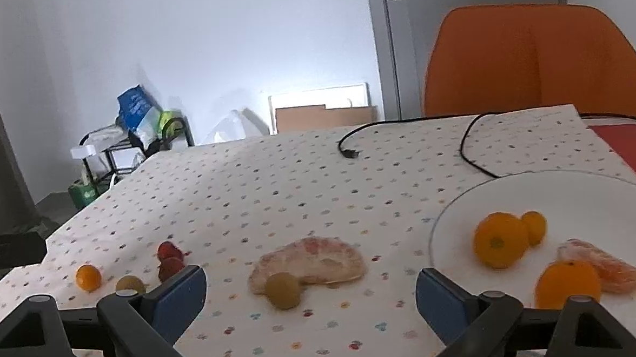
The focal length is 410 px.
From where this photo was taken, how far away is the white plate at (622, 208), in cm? 25.0 cm
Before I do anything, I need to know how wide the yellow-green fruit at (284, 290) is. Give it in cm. 2.8 cm
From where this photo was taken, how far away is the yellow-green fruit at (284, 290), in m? 0.273 m
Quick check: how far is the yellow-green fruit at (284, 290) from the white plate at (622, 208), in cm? 27.2 cm
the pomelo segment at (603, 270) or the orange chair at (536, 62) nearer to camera the pomelo segment
